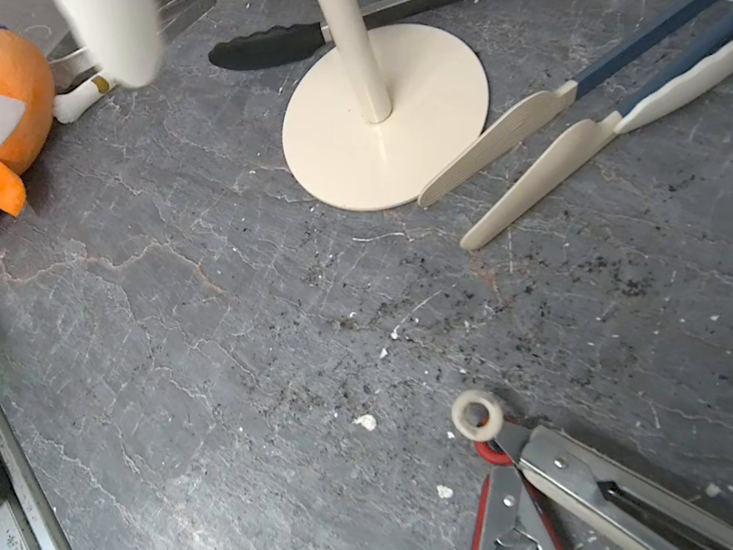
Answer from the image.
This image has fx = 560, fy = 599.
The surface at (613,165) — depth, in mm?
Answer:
351
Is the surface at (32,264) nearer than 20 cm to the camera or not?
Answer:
No.
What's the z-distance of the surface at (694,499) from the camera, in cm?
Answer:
28.8
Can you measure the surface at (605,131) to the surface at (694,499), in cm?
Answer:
17.6
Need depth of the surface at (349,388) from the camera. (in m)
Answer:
0.337
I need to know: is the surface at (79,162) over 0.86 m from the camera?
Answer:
No.
